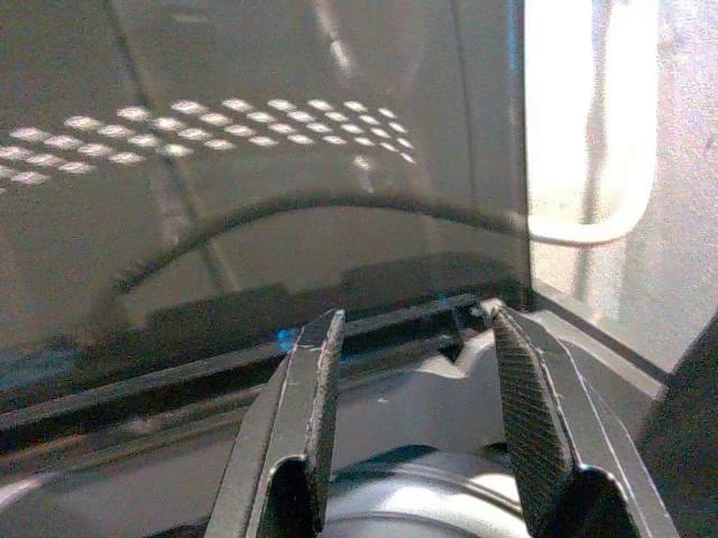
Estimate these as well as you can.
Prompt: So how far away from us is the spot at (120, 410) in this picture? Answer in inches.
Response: Approximately 8.9 inches.

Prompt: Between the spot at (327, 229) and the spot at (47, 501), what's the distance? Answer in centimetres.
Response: Around 18.5 centimetres.

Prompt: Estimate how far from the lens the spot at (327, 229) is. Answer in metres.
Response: I'd say 0.256 metres.

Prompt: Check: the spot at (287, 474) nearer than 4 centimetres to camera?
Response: no

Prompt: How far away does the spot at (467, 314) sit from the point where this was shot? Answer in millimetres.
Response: The depth is 268 millimetres.

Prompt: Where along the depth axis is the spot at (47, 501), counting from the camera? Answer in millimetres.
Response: 209 millimetres or so.

